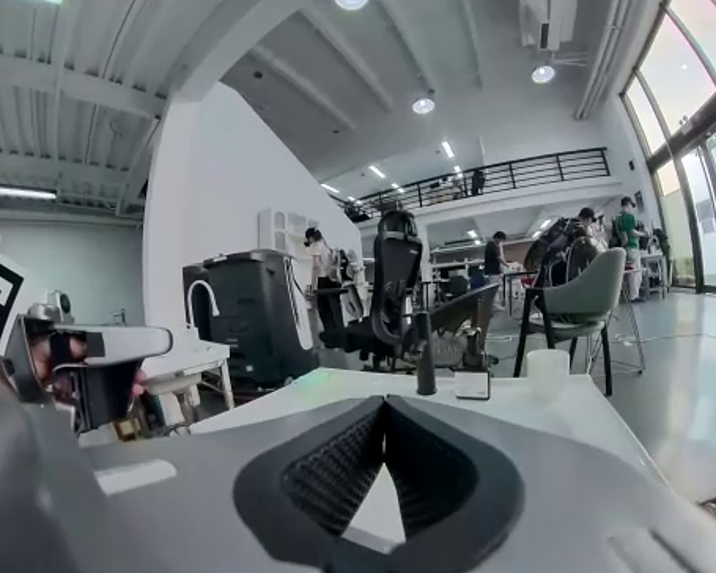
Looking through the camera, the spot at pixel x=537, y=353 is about 0.36 m away.
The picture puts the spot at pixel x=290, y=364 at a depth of 1.63 m.
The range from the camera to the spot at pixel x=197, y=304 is 1.71 m.
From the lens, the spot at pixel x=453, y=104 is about 4.82 m away.
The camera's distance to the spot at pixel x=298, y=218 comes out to 3.37 m.
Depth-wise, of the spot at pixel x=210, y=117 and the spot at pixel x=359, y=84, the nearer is the spot at pixel x=210, y=117.
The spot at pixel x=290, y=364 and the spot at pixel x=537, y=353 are 1.57 m apart.
